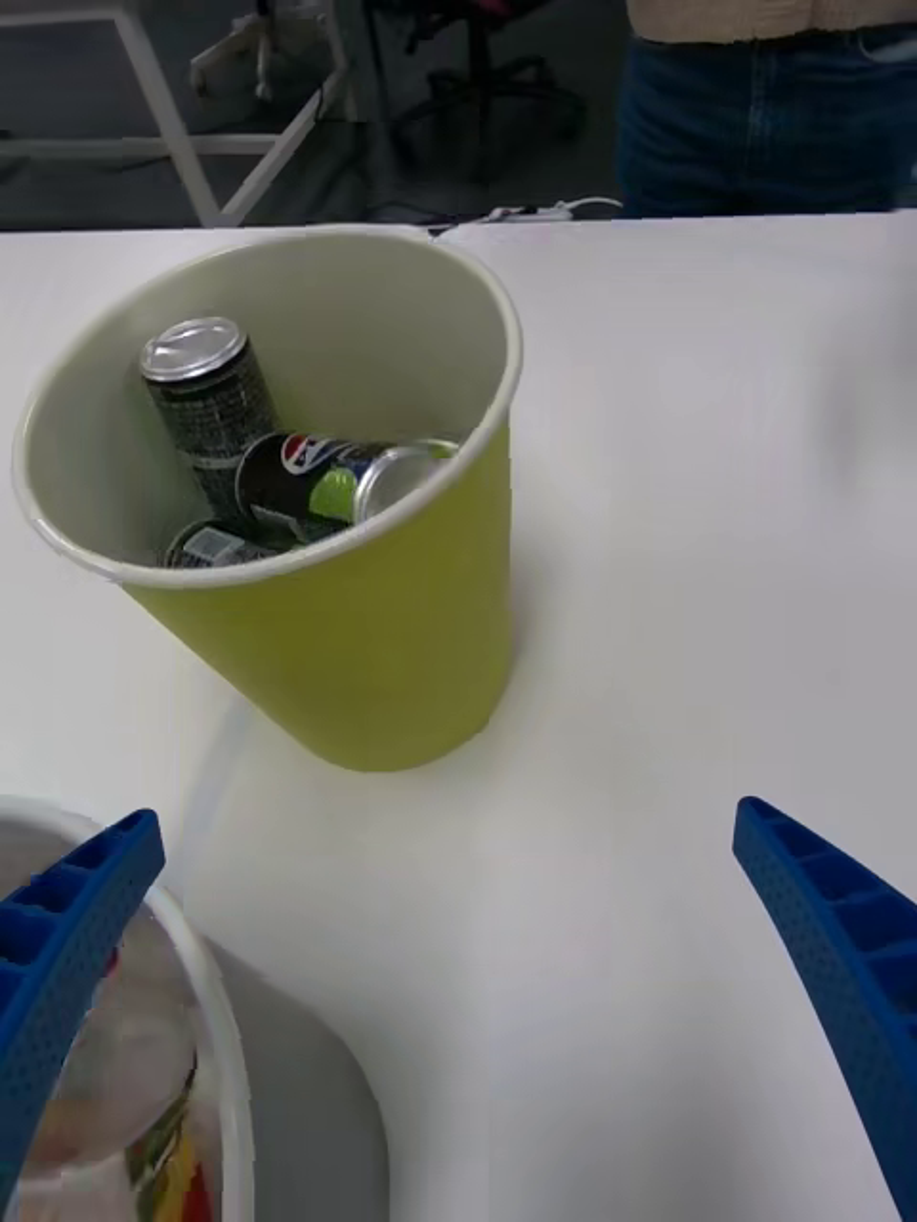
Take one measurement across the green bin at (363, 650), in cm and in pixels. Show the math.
Physical size ~ 22.4 cm
Edges: (257, 705), (273, 238)
Size in pixels = sqrt((273 - 257)**2 + (705 - 238)**2) = 467 px
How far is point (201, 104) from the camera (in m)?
3.00
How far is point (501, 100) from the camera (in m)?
2.68
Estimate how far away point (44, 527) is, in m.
0.27
